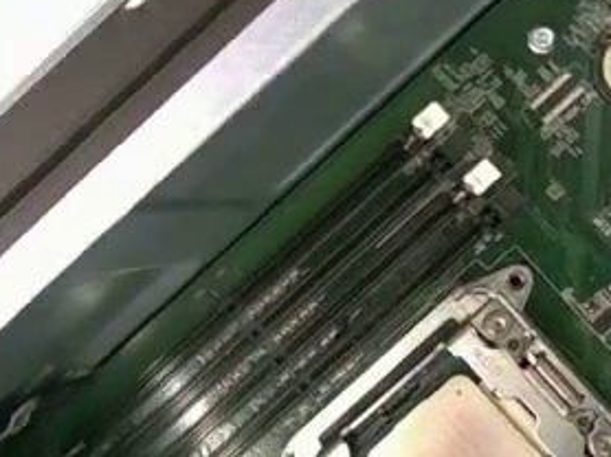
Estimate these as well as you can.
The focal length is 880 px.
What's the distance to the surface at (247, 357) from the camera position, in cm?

About 25.7 cm from the camera.

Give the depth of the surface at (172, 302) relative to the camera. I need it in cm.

It's about 25.9 cm away.

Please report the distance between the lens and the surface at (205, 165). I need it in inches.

About 6.6 in from the camera.

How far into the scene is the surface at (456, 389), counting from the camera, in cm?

Roughly 24.1 cm.

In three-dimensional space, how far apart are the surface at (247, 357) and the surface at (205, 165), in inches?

Best guess: 4.0 in.

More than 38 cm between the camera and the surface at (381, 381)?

no

